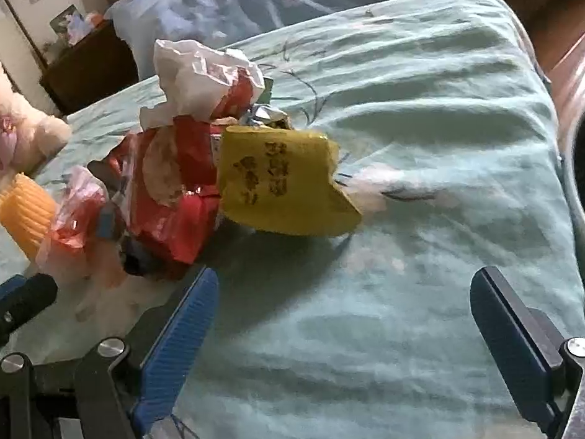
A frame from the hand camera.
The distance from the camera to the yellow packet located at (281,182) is 166 millimetres.
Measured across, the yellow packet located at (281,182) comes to 55 millimetres.
